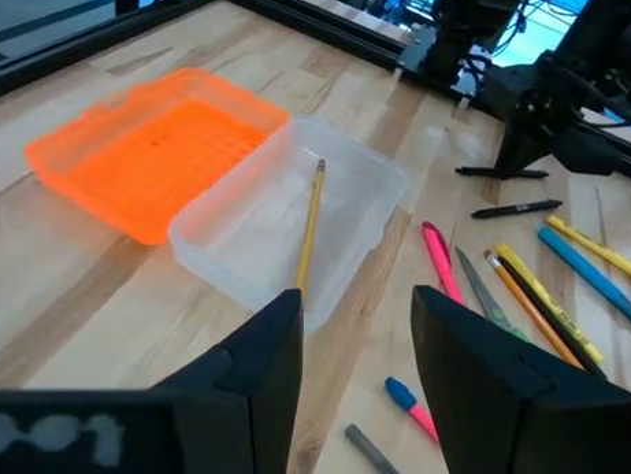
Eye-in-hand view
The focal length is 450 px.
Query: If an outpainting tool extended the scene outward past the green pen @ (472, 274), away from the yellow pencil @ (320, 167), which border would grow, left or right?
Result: right
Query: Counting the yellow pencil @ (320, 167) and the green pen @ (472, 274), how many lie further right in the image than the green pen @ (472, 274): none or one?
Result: none
